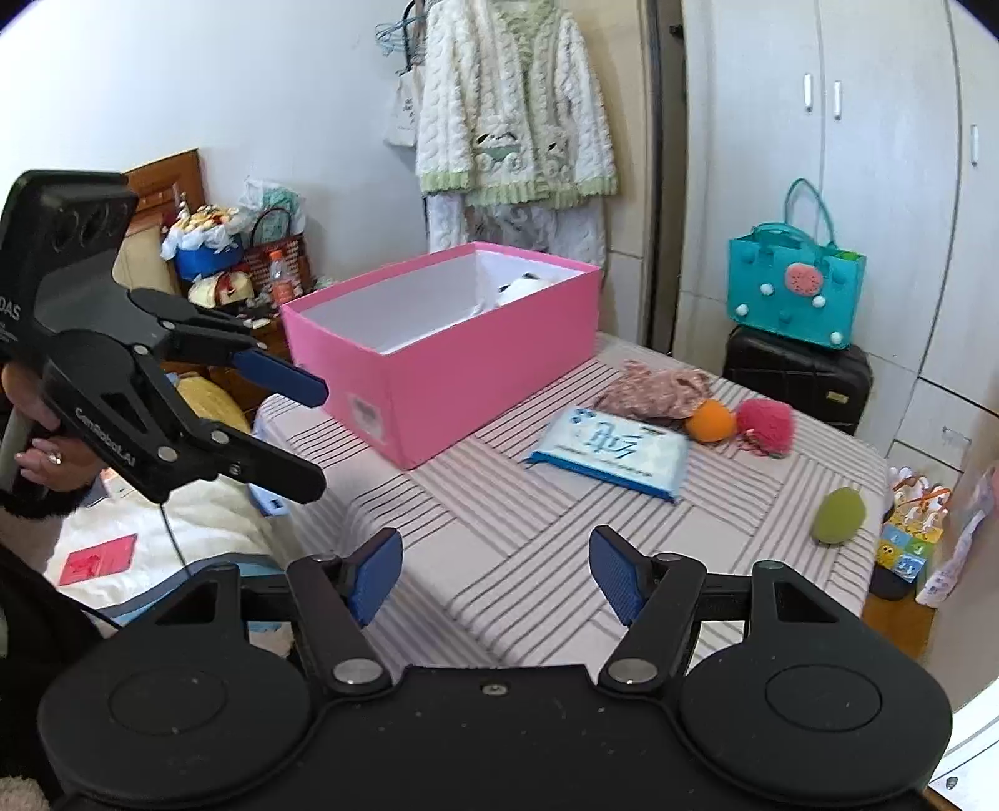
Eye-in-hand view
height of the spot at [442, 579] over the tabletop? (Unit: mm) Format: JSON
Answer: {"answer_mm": 0}
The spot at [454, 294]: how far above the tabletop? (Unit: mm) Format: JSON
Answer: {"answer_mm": 48}
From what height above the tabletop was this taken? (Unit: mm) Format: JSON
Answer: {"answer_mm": 255}
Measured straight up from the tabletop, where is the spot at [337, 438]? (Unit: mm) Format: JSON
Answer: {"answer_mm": 0}
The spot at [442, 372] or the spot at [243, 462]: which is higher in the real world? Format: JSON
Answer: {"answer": "spot at [243, 462]"}
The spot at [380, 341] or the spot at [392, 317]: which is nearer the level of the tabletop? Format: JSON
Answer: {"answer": "spot at [380, 341]"}
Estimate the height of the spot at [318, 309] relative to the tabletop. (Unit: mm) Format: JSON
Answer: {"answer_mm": 93}
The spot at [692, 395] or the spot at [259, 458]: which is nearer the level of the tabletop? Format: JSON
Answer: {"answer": "spot at [692, 395]"}
